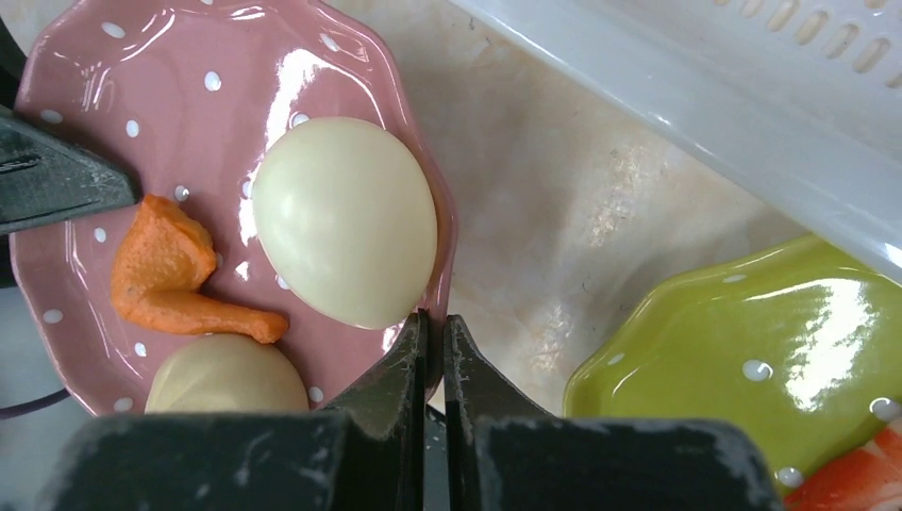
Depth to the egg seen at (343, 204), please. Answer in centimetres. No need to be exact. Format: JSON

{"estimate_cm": 12}

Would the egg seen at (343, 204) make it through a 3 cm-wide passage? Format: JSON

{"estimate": false}

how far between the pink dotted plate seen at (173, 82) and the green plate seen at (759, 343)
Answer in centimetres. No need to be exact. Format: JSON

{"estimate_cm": 23}

